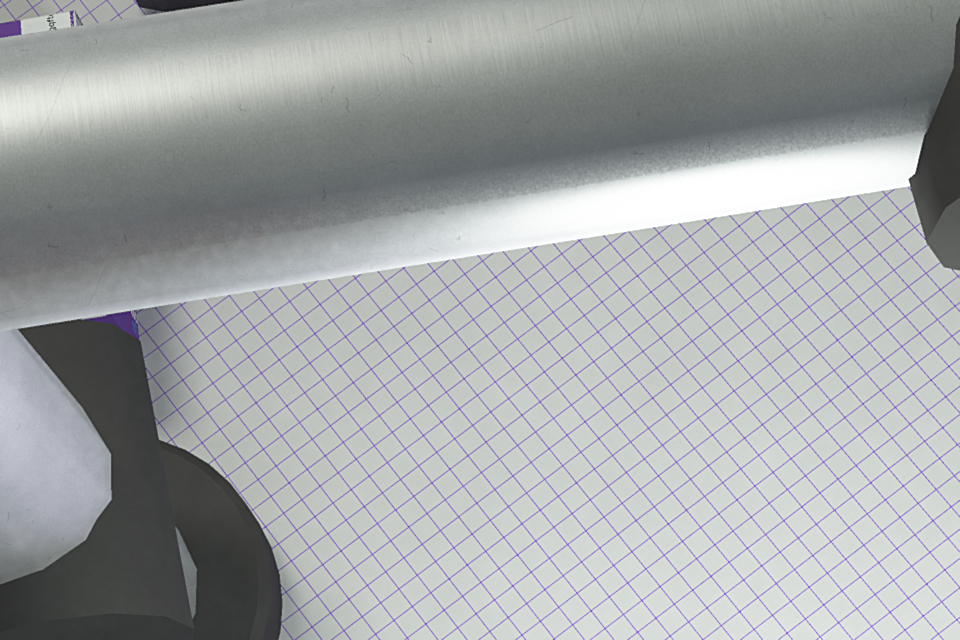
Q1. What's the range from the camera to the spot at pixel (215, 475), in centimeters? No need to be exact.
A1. Approximately 125 centimetres

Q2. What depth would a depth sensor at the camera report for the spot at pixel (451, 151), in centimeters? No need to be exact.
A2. Approximately 83 centimetres

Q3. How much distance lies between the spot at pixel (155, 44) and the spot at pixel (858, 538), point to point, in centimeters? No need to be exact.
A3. Approximately 49 centimetres

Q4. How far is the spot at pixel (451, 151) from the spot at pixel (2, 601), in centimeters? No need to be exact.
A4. Approximately 32 centimetres

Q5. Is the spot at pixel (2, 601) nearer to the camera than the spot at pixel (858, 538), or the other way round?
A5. The spot at pixel (2, 601)

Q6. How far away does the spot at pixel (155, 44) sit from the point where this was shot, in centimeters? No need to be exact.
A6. Approximately 84 centimetres

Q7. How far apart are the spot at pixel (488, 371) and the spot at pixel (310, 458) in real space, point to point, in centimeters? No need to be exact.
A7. Approximately 8 centimetres

